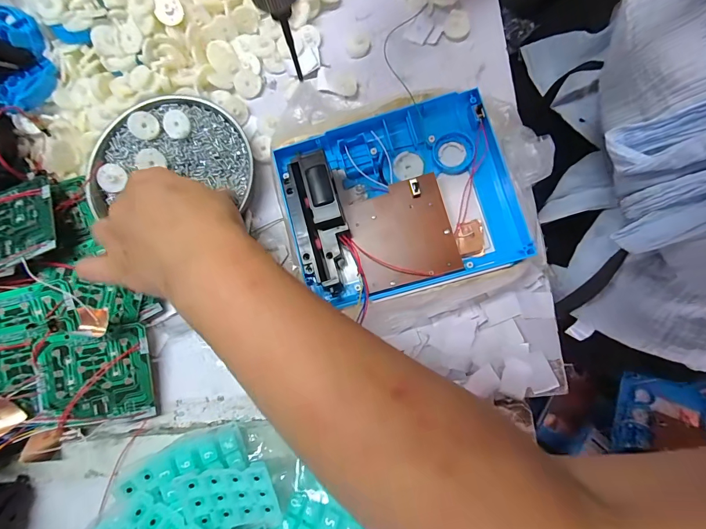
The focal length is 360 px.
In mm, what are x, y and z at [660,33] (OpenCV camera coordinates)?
(175, -132, 203)

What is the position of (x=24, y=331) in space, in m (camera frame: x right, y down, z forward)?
(-0.240, 0.049, 0.260)

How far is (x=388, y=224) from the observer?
263mm

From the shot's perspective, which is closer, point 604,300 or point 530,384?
point 530,384

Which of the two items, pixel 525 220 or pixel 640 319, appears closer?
pixel 525 220

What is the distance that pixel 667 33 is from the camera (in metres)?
0.199

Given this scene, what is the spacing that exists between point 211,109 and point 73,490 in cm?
32.4

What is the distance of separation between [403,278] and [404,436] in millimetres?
135

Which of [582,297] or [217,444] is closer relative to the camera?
[217,444]

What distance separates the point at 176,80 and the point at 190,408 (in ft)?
0.918

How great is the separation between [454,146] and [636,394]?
0.611 metres

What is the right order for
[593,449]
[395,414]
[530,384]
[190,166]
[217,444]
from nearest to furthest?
[395,414] < [217,444] < [530,384] < [190,166] < [593,449]

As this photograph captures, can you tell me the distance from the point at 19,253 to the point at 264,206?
0.174 m

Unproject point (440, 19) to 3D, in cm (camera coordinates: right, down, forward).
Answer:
(8.0, -22.4, 32.5)

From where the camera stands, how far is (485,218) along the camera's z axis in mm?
265

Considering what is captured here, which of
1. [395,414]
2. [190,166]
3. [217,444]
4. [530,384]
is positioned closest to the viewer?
[395,414]

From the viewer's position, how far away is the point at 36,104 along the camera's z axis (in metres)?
0.307

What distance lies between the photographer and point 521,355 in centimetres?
27.8

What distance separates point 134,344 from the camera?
0.279 metres

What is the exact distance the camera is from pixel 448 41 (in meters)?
0.324

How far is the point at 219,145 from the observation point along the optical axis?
30.9cm

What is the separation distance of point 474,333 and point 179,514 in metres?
0.241

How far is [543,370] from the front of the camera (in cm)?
27.9
